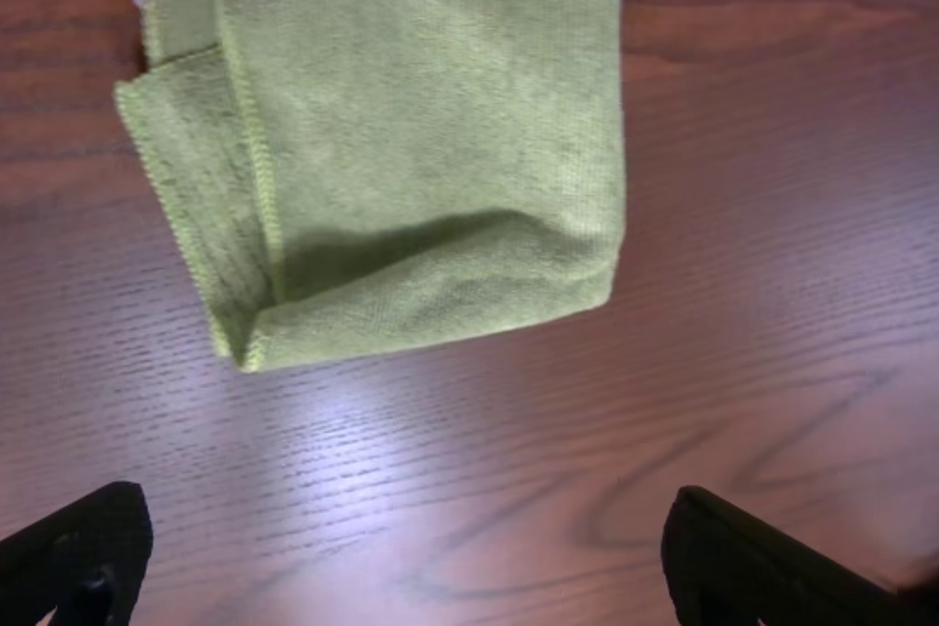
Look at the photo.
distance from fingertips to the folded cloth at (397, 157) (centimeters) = 13
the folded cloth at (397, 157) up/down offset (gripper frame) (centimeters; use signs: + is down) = -4
